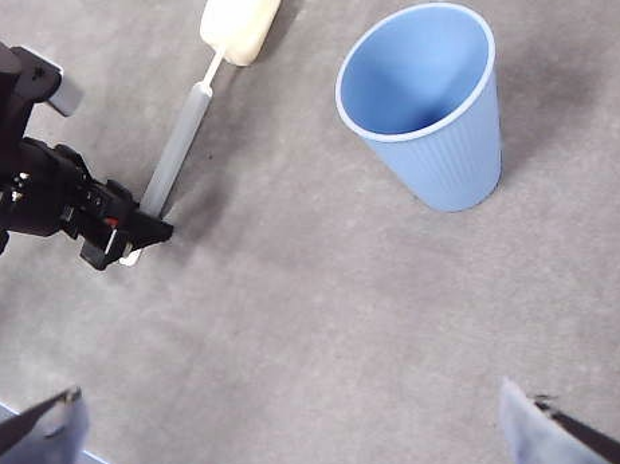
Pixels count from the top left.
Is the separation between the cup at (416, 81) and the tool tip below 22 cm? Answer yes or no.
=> No
